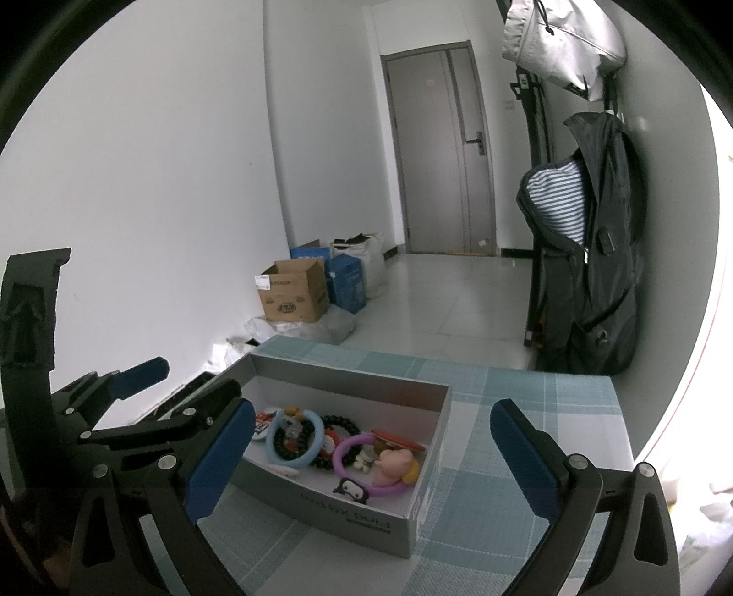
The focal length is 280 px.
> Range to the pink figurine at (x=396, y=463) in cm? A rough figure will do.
16 centimetres
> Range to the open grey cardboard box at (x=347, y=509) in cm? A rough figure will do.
11 centimetres
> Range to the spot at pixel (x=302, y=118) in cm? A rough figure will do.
129 centimetres
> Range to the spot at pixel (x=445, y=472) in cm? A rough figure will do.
18 centimetres
